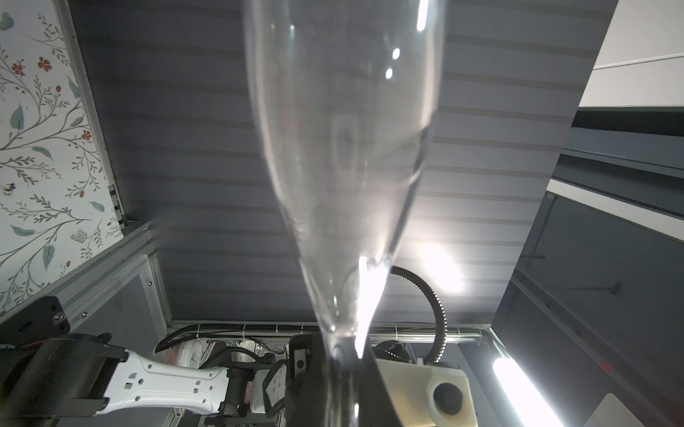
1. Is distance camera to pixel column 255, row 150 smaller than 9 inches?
no
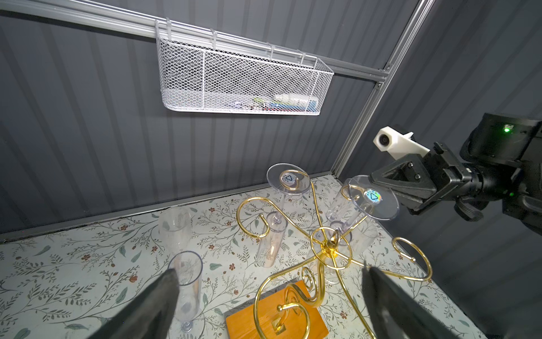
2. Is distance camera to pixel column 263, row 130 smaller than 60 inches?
yes
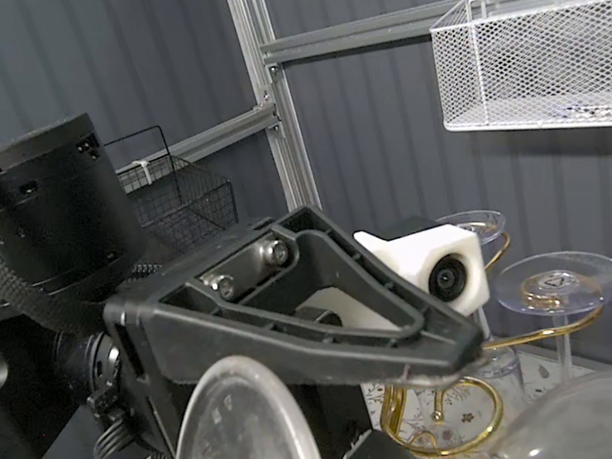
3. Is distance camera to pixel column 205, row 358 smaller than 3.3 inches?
no
